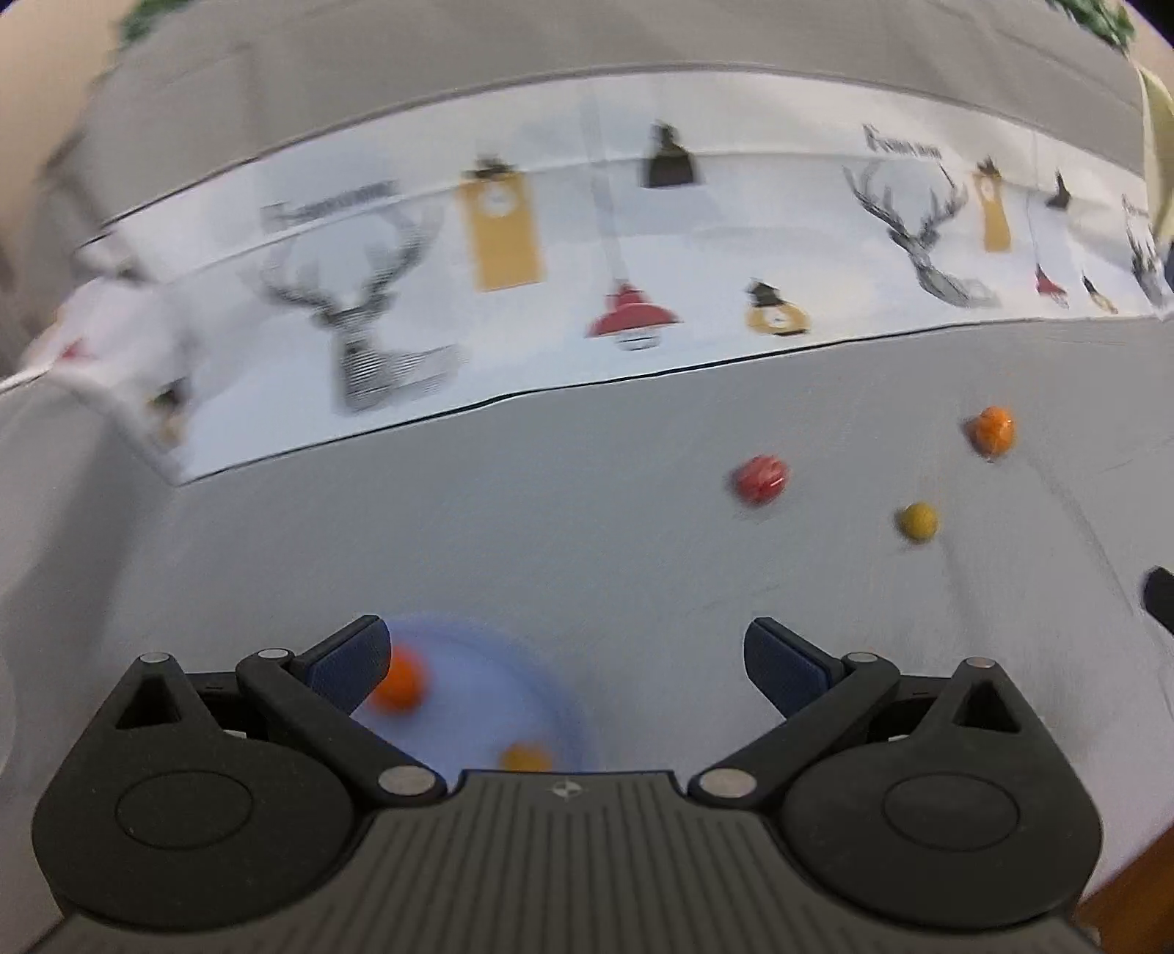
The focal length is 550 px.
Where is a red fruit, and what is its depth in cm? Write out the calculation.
Pixel: (760, 478)
Opposite edges: (749, 461), (774, 498)
Size in pixels = √((774 − 749)² + (498 − 461)²) = 45 px
Real size ≈ 3.0 cm
Depth = focal length × real size ÷ size in pixels = 550 × 3.0 ÷ 45 = 36.7 cm
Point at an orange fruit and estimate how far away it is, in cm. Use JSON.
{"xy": [401, 690], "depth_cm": 27.6}
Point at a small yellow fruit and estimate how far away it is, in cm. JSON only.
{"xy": [919, 521], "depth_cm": 31.8}
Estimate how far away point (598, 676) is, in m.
0.295
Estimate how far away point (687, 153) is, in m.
0.439
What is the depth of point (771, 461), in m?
0.348
